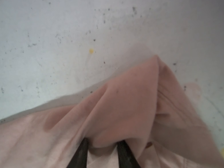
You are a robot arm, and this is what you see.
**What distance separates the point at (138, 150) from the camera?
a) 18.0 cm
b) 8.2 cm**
b

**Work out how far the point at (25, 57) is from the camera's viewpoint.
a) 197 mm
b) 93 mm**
b

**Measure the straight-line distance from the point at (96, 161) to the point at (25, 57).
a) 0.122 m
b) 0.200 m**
a

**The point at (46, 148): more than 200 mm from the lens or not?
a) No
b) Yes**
a

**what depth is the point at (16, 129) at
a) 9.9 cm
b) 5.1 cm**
a

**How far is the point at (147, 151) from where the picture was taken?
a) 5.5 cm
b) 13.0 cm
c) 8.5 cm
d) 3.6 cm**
c

